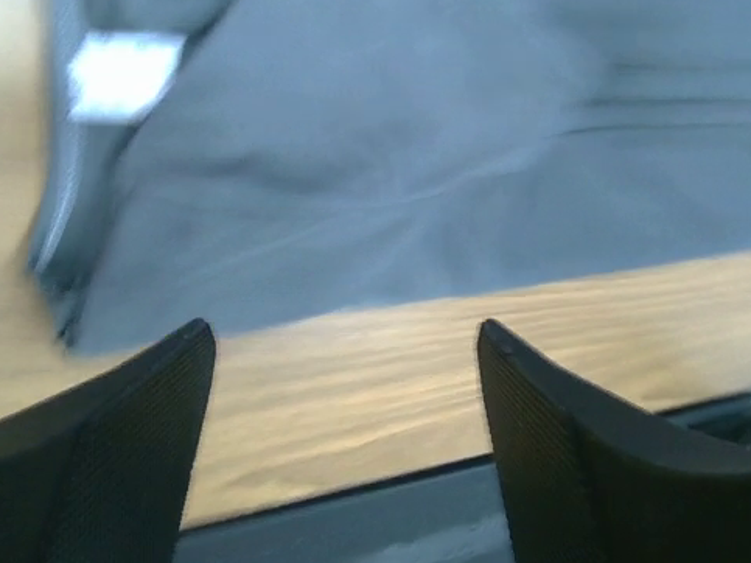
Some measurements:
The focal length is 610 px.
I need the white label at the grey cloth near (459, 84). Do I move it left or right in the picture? Right.
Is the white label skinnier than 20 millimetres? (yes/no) No.
